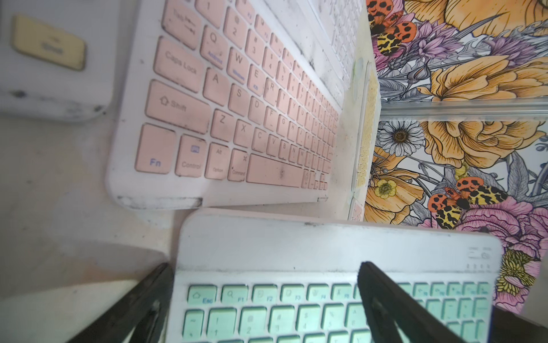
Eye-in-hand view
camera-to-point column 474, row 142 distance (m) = 0.53
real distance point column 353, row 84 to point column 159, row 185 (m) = 0.33
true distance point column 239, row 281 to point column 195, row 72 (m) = 0.11
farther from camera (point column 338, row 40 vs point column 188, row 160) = point column 338, row 40
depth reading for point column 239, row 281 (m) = 0.11
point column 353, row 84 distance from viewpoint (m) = 0.32
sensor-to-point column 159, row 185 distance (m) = 0.08
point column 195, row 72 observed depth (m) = 0.09
